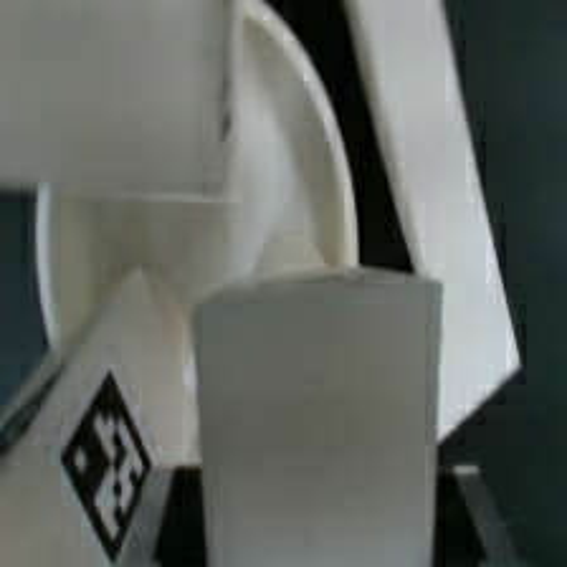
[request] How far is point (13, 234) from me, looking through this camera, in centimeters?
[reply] ~15.0 centimeters
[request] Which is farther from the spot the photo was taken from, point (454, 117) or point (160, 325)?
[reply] point (160, 325)
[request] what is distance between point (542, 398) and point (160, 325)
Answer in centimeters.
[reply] ~15.4 centimeters
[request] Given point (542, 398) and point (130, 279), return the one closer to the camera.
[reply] point (130, 279)
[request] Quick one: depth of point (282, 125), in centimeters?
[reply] ~14.0 centimeters
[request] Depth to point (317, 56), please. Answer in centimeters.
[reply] ~13.9 centimeters
